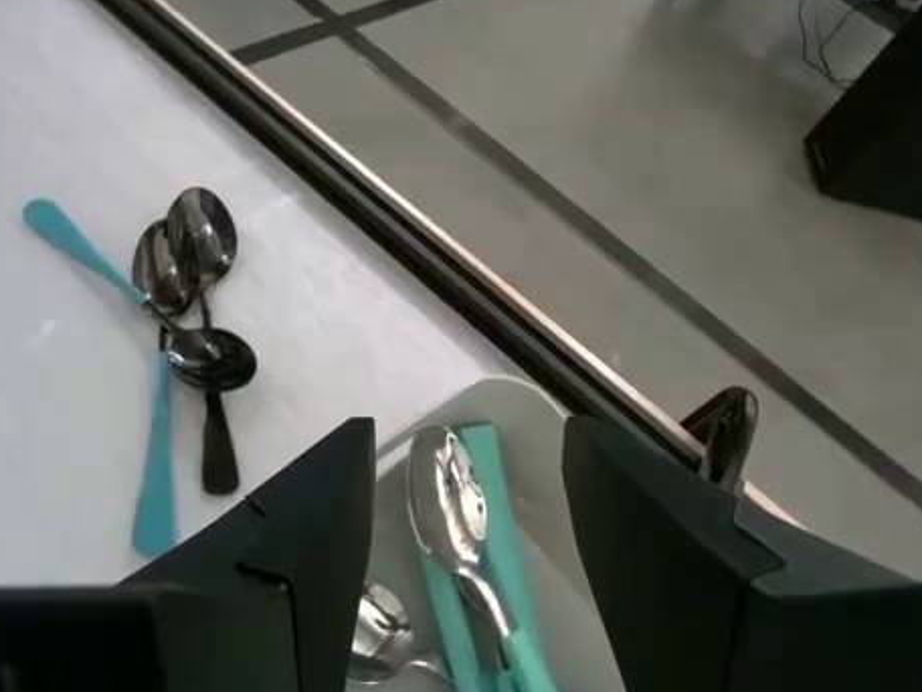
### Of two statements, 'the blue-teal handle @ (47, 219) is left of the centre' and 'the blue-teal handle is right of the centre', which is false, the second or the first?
the second

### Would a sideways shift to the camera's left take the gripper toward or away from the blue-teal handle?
toward

